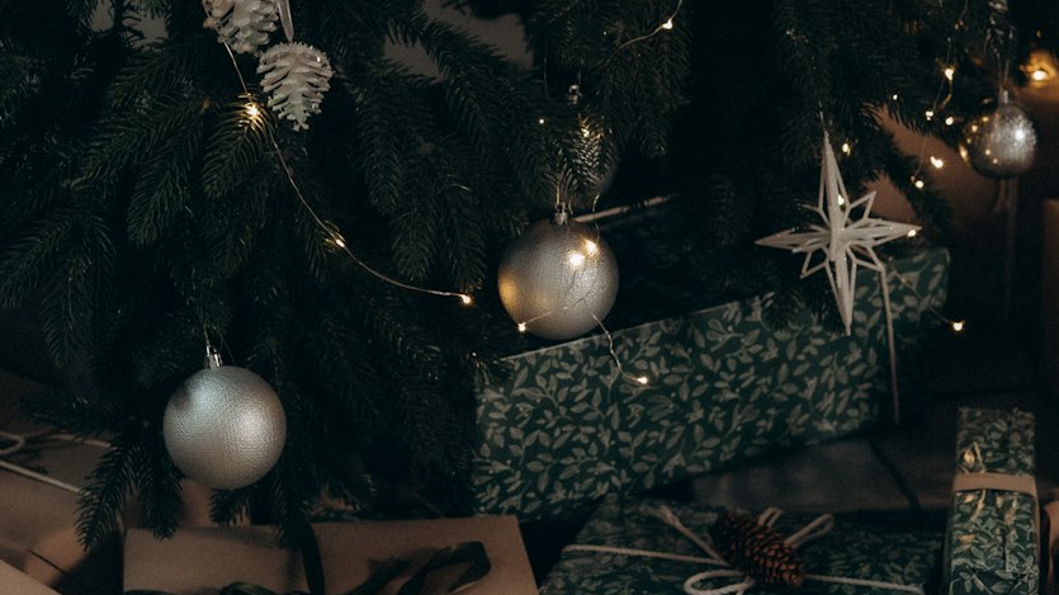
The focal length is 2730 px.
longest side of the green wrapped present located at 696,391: 36 cm
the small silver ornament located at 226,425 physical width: 8 cm
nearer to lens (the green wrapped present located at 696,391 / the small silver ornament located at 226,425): The small silver ornament
